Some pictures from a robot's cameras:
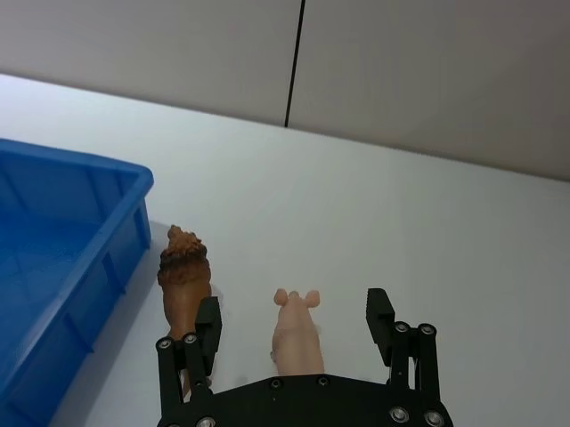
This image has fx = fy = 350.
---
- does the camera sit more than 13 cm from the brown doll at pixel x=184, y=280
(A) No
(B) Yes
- (B) Yes
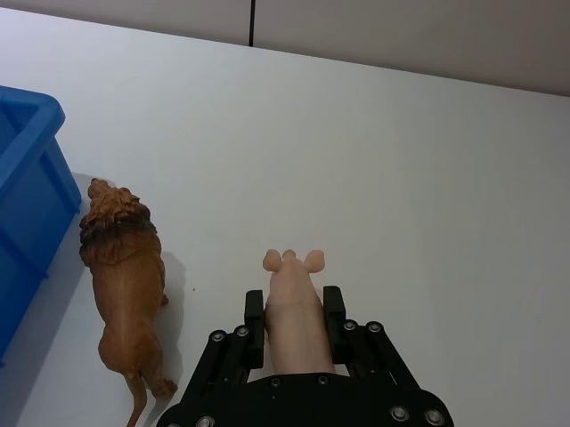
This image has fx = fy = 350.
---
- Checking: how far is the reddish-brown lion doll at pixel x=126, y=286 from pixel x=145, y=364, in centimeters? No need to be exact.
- 3 cm
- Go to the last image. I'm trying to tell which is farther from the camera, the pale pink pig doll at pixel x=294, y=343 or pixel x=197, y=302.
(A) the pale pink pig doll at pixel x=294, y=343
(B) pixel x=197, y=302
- (B) pixel x=197, y=302
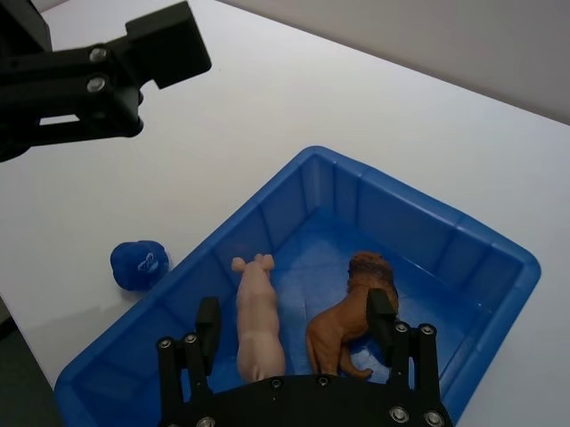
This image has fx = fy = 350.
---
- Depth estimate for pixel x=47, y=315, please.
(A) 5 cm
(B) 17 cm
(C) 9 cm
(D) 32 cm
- (D) 32 cm
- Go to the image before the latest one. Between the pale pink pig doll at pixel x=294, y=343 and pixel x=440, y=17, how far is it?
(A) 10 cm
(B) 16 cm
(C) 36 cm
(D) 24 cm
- (C) 36 cm
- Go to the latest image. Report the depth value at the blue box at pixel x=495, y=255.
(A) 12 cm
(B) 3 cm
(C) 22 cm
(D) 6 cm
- (C) 22 cm
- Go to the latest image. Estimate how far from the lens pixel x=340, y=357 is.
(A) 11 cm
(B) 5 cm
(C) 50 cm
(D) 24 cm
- (D) 24 cm
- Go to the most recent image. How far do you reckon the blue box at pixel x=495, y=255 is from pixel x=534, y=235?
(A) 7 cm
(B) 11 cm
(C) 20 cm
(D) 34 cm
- (B) 11 cm
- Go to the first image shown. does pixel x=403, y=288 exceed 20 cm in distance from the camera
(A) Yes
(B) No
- (A) Yes
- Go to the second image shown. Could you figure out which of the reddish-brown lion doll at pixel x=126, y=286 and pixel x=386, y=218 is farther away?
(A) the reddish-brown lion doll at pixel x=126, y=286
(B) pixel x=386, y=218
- (B) pixel x=386, y=218
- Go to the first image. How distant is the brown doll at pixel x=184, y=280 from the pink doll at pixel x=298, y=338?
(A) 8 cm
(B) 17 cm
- (A) 8 cm
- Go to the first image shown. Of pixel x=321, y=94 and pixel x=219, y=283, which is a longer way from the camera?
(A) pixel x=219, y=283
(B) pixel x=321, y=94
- (B) pixel x=321, y=94
